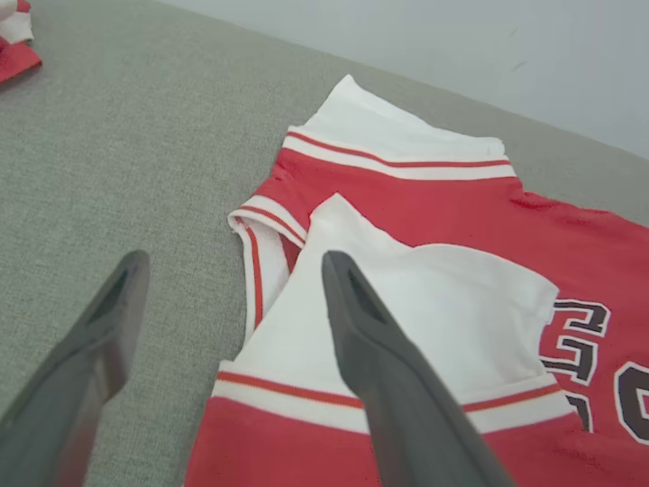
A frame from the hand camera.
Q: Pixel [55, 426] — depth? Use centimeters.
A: That's 5.9 cm.
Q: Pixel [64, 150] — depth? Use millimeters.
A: The depth is 218 mm.
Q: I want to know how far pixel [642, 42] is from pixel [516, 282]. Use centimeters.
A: Estimated: 54.1 cm.
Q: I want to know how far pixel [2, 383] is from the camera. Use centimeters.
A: Around 15.2 cm.
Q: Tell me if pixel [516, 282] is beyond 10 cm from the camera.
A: Yep
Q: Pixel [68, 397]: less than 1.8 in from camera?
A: Nope
